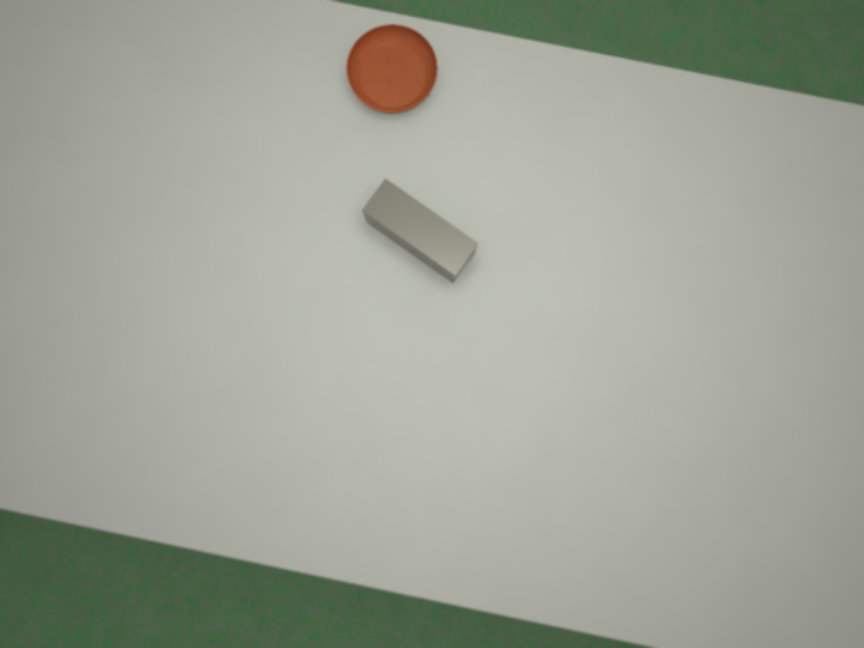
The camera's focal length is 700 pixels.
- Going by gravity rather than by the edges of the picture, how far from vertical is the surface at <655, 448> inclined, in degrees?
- Around 90 degrees
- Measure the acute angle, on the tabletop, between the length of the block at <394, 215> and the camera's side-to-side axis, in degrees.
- Around 36 degrees
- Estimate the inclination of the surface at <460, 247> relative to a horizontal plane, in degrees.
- Around 0 degrees
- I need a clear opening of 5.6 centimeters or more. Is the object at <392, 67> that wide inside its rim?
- Yes
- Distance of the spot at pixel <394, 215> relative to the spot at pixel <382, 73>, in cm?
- Around 16.6 centimeters
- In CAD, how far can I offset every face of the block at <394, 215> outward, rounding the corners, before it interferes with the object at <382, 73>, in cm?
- Around 7.6 centimeters
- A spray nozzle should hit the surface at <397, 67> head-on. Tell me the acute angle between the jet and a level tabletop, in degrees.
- Around 90 degrees
